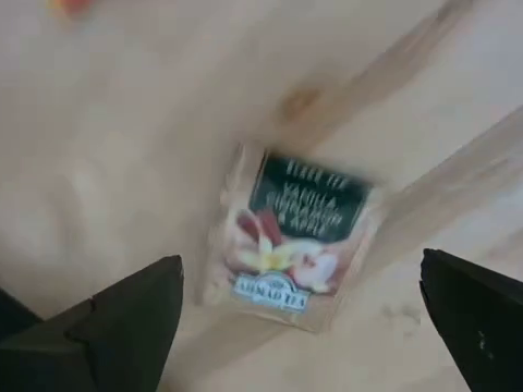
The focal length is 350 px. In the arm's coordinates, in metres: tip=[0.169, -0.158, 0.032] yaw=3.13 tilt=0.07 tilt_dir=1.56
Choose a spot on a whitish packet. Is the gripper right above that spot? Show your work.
Whitish packet: pixel (293, 232)
Where the gripper would land: (290, 202)
Error right in the picture ≈ 0.002 m
Error up in the picture ≈ -0.015 m
Picture right, in the arm's axes = (cos(yaw), sin(yaw)) = (cos(3.13), sin(3.13)) = (-1.000, 0.012)
Picture up, in the arm's axes = (-sin(yaw), cos(yaw)) = (-0.012, -1.000)
Move = error right * picture right + error up * picture up = 0.002 * (-1.000, 0.012) + (-0.015) * (-0.012, -1.000) = (-0.002, 0.015) m
Goal = tip + move = (0.169, -0.158) + (-0.002, 0.015) = (0.167, -0.143) m
Length of the move = sqrt((-0.002)^2 + 0.015^2) = 0.015 m
Lined up (within 0.02 m)? 0.015 < 0.02, so yes
